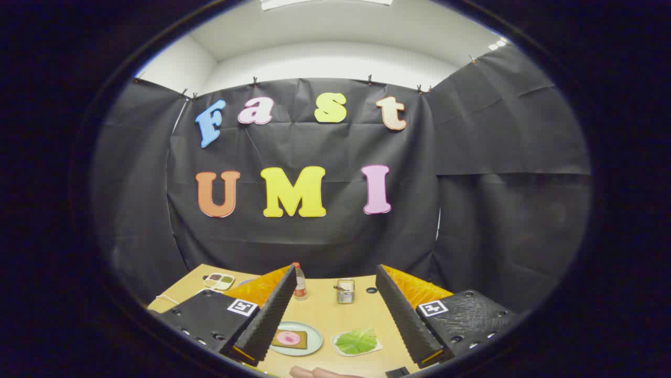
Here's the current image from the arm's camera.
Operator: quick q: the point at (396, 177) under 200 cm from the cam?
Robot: yes
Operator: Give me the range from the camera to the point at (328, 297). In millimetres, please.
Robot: 605 mm
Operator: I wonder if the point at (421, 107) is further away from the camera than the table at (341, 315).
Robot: yes
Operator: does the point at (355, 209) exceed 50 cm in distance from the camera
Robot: yes
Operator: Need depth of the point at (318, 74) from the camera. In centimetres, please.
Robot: 84.2 cm
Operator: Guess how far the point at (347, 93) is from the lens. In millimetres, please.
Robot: 894 mm
